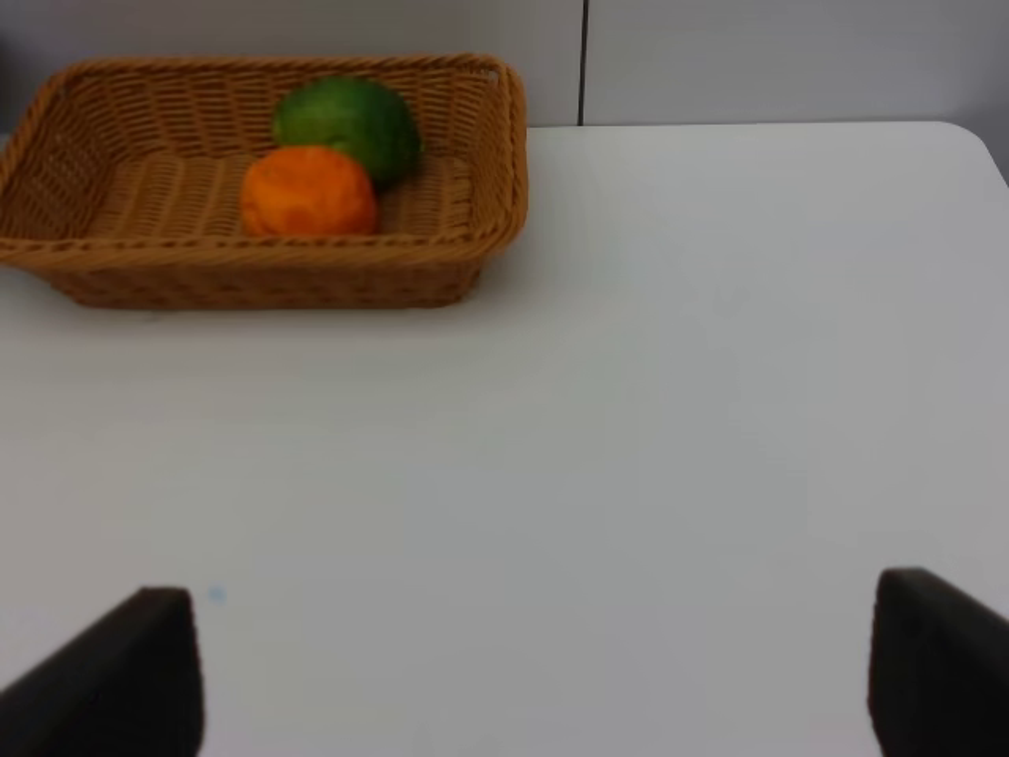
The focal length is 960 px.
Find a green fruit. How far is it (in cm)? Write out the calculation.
Position in the image: (355, 117)
Opposite edges: (287, 96), (420, 152)
Apparent size = √((420 - 287)² + (152 - 96)²) = 144 px
Physical size ≈ 8.9 cm
Distance = focal length × physical size / apparent size = 960 × 8.9 / 144 = 59.3 cm
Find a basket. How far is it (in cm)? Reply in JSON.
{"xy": [123, 164], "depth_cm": 65.7}
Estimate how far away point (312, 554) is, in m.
0.447
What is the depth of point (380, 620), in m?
0.424
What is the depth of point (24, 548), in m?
0.448
